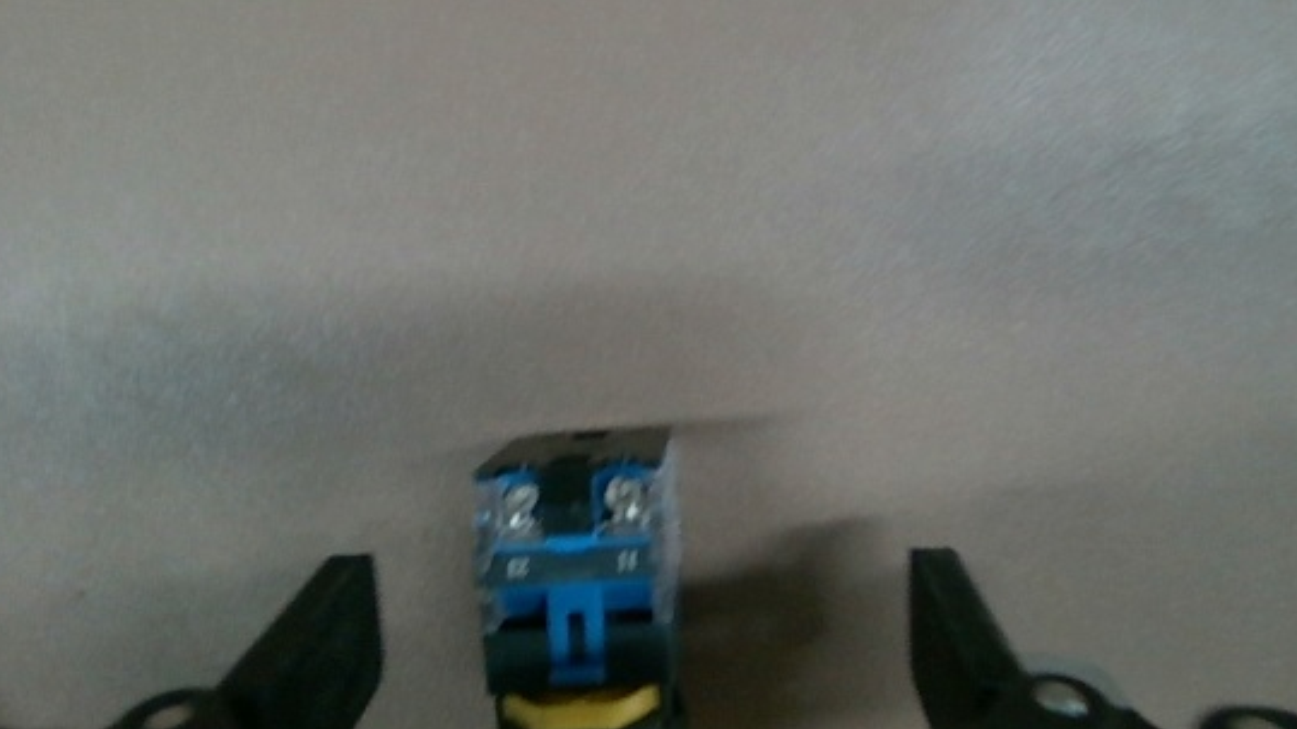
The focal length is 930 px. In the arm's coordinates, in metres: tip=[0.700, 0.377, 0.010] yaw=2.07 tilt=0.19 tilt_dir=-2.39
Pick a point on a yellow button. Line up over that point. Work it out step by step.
Yellow button: pixel (576, 576)
Spot straight below the gripper: (644, 571)
Error right in the picture ≈ -0.008 m
Error up in the picture ≈ 0.006 m
Picture right, in the arm's axes = (cos(yaw), sin(yaw)) = (cos(2.07), sin(2.07)) = (-0.479, 0.878)
Picture up, in the arm's axes = (-sin(yaw), cos(yaw)) = (-0.878, -0.479)
Move = error right × picture right + error up × picture up = -0.008 × (-0.479, 0.878) + 0.006 × (-0.878, -0.479) = (-0.001, -0.010) m
New position = tip + move = (0.700, 0.377) + (-0.001, -0.010) = (0.699, 0.367) m
Distance to move = √((-0.001)² + (-0.010)²) = 0.010 m
Lined up to begin with (within 0.02 m)? 0.010 < 0.02, so yes
